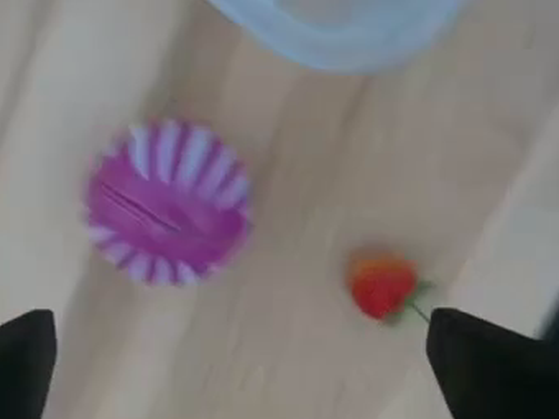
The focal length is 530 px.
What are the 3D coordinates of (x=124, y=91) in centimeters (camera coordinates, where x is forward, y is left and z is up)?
(19.0, 5.7, 4.3)

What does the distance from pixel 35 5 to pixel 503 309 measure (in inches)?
8.58

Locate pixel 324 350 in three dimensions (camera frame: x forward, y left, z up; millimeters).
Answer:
(224, -18, -59)

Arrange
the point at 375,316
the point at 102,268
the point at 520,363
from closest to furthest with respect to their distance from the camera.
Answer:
the point at 520,363 < the point at 102,268 < the point at 375,316

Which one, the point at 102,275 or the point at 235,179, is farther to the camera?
the point at 102,275

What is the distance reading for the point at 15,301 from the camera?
19.7 centimetres

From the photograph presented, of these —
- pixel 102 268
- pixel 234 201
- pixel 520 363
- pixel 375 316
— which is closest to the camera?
pixel 520 363

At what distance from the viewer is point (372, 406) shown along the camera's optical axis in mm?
233

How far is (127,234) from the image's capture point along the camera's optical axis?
17.0cm

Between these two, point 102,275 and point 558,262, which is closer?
point 102,275

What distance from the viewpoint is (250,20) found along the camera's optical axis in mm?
119

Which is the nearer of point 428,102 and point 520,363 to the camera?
point 520,363

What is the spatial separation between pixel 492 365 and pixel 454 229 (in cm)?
13.8

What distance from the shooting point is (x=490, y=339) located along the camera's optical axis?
0.306 ft

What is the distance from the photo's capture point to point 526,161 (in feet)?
0.736

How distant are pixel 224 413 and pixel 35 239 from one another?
0.107 meters

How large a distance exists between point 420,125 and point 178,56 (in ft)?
0.309

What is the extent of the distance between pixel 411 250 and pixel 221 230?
0.087m

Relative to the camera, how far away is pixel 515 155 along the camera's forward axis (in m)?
0.223

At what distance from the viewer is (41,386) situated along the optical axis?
0.091 meters

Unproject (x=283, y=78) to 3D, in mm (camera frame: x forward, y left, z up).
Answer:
(201, 0, 48)

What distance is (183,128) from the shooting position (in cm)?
17.5
